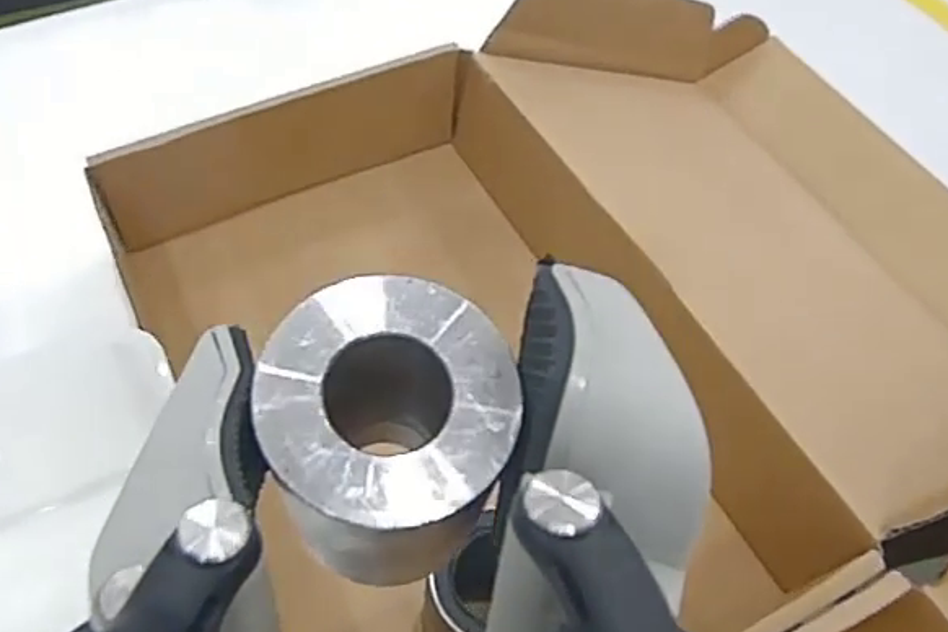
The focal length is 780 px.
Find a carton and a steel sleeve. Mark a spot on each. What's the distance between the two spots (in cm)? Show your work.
Carton: at (311, 245), depth ≈ 42.7 cm
Steel sleeve: at (375, 489), depth ≈ 10.8 cm
Gap across the image ≈ 8.3 cm
Depth gap = 42.7 − 10.8 = 31.9 cm
Straight-line distance = √(gap across the image² + depth gap²) = √(8.3² + 31.9²) = 33.0 cm
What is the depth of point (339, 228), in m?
0.433
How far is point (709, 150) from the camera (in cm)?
45.5
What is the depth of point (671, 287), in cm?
33.6
